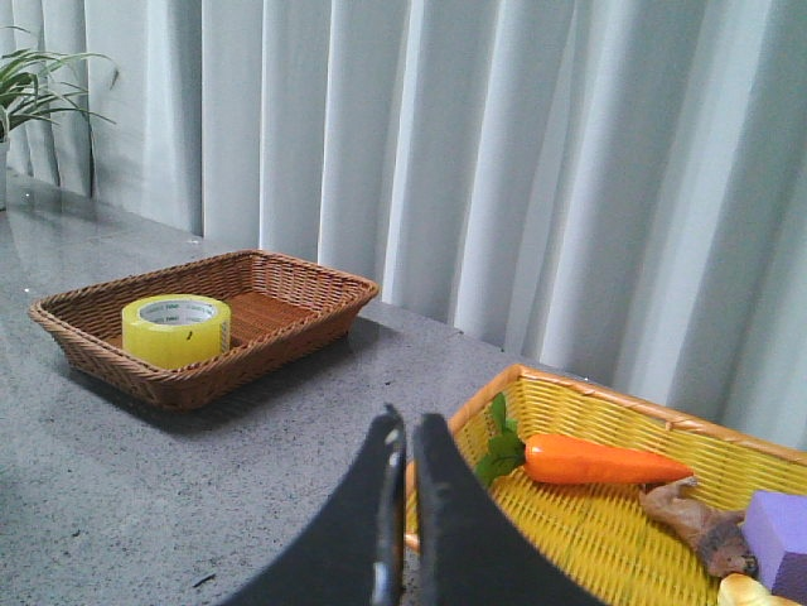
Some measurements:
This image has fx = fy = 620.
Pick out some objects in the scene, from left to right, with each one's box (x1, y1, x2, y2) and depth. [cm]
1. green potted plant: [0, 48, 110, 211]; 126.7 cm
2. brown wicker basket: [29, 250, 378, 410]; 84.0 cm
3. yellow tape roll: [122, 294, 231, 369]; 62.6 cm
4. yellow basket: [406, 365, 807, 606]; 48.5 cm
5. orange carrot: [475, 394, 694, 486]; 52.6 cm
6. brown plush toy: [639, 476, 758, 578]; 46.2 cm
7. purple box: [741, 491, 807, 603]; 42.8 cm

